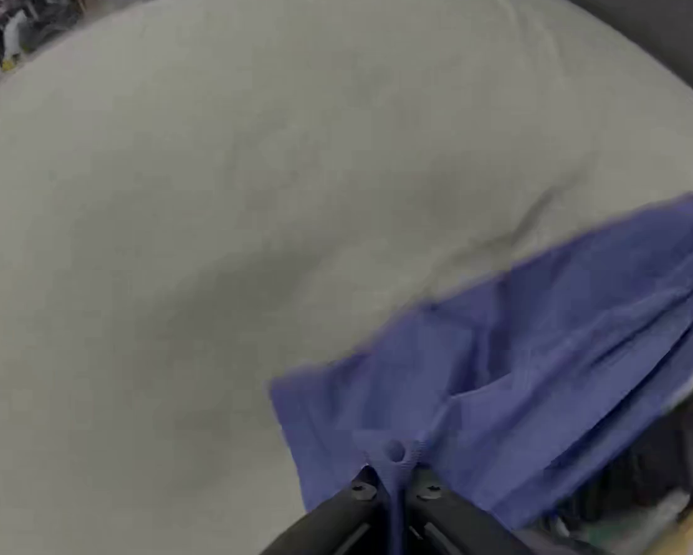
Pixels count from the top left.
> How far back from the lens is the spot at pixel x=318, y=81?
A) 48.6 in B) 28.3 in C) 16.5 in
C)
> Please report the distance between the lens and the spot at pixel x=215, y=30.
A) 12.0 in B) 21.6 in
B)
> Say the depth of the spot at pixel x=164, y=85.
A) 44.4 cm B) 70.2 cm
A)
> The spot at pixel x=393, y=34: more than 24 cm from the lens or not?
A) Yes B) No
A)
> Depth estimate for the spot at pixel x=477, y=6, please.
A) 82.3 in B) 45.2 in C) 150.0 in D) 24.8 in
D)
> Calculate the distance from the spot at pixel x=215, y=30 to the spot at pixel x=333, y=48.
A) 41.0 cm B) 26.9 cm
B)
